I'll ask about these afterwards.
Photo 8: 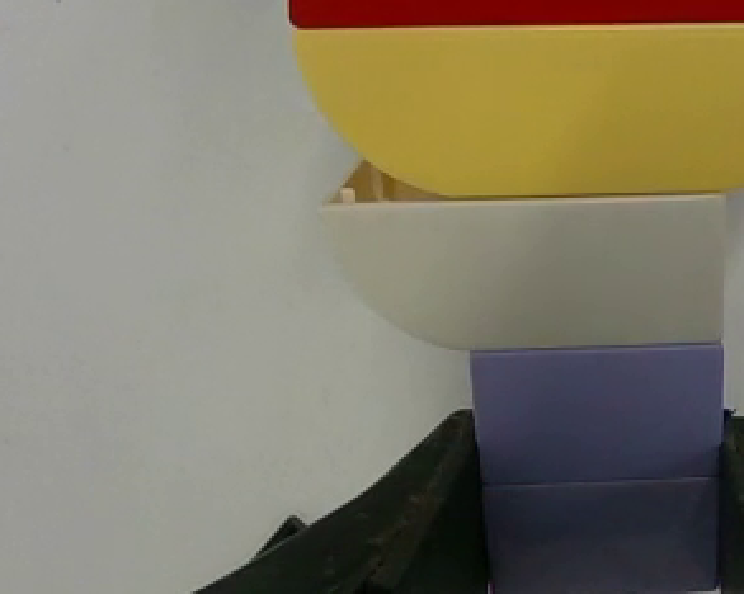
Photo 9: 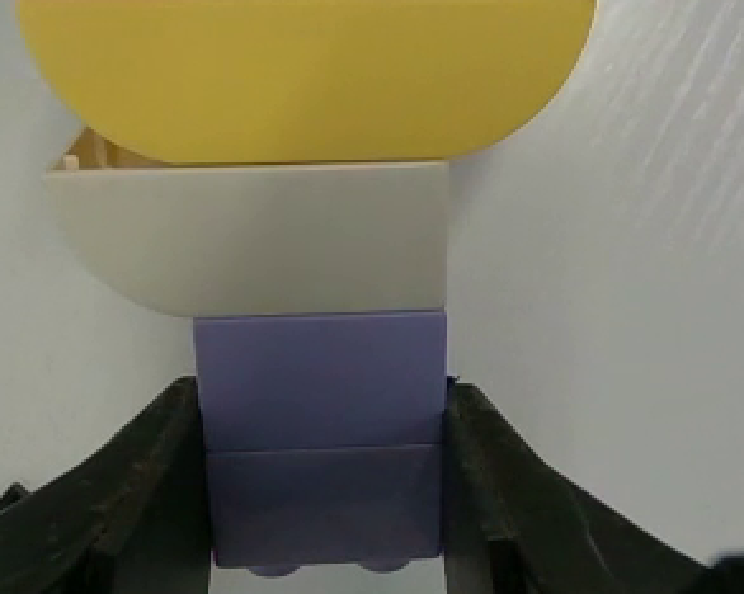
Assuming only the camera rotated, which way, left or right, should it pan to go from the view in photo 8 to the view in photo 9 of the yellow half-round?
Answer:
Right
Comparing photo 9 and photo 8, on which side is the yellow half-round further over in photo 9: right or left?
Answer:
Left
